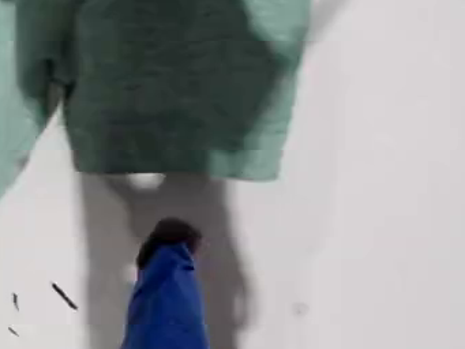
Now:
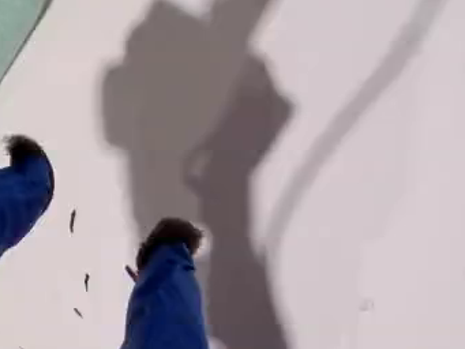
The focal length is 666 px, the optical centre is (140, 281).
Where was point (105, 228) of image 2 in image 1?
[23, 248]
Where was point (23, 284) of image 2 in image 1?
out of view
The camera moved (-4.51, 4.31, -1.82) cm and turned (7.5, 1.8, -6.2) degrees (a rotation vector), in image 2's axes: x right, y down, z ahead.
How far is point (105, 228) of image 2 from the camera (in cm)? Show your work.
Match in image 1: (23, 248)
Lens distortion: small
With the camera's turn undone = (23, 248) rotated by (-7.5, -1.8, 6.2) degrees = (1, 322)
Shift in x = 1 - 105 = -104 px
Pixels from centre = 1 - 140 = -139 px
Depth = (focal length * move right - pixels from centre * move ahead) / shift = (666 * (-4.51) - (-139) * (-1.82)) / (-104) = (-3003.66 - 252.98) / (-104) = -3256.64 / (-104) = 31.3 cm
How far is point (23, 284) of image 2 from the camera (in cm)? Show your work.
Match in image 1: out of view, so can't triangulate
Estimated depth: about 33.9 cm
